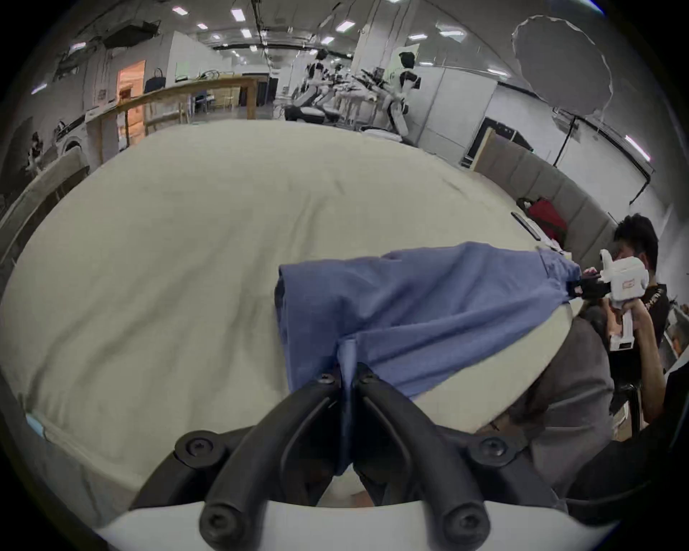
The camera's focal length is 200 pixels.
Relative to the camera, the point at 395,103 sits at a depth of 189 centimetres.
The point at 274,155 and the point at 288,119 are 353 centimetres apart.
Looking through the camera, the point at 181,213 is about 19 centimetres away.
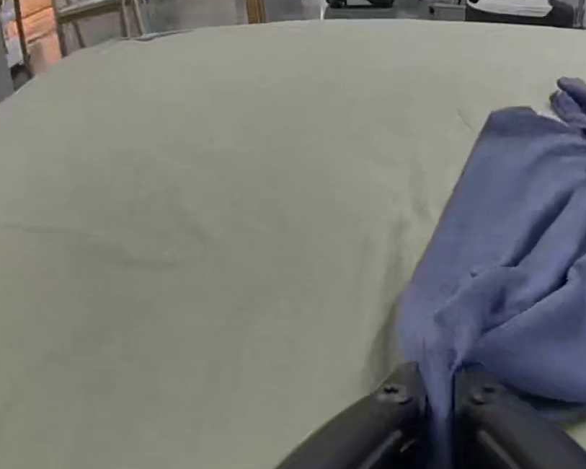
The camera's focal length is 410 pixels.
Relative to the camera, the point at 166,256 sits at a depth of 31 centimetres.
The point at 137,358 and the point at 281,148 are 26 centimetres apart.
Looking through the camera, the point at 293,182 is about 36 centimetres away.
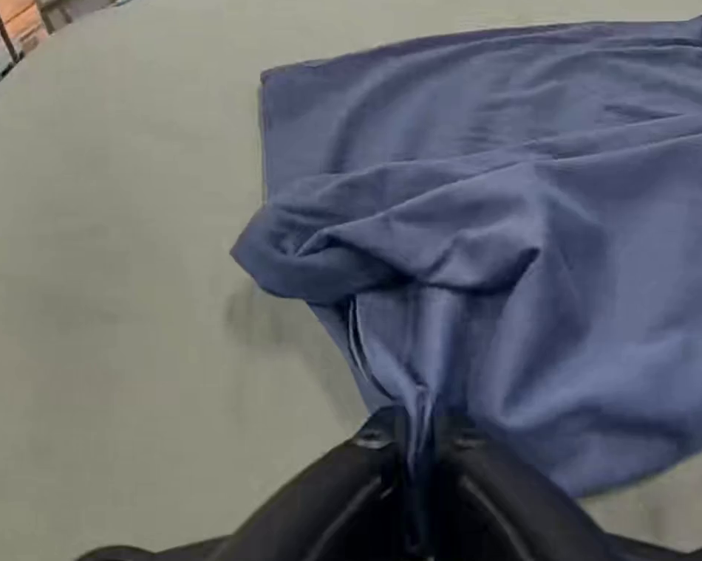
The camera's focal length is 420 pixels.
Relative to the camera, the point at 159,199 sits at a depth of 24 centimetres.
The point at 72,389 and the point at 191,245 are 9 centimetres apart.
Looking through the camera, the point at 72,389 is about 17 centimetres away.
